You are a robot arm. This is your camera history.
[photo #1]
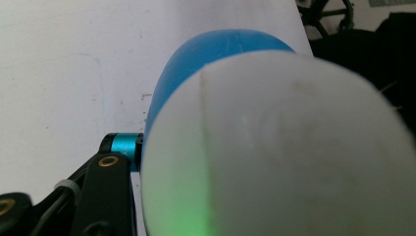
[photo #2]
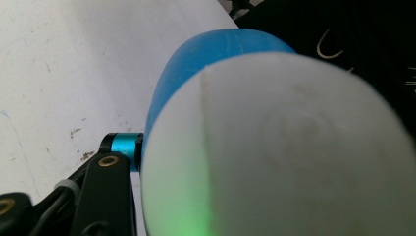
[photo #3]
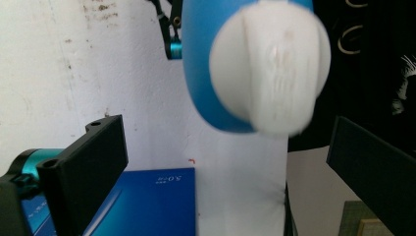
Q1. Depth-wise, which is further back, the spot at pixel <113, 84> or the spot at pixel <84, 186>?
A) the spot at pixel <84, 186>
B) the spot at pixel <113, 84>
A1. B)

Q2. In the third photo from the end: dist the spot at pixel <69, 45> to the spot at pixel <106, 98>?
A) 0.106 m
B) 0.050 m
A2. A)

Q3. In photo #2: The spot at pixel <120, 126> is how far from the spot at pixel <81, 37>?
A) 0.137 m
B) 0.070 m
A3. A)

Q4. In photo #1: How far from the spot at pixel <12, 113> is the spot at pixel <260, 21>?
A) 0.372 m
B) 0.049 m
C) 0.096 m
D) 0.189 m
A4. A)

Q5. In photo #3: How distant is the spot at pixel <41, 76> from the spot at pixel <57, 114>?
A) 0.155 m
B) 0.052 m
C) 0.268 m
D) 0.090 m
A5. B)

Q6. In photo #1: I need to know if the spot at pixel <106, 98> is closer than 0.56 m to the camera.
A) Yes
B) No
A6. A)

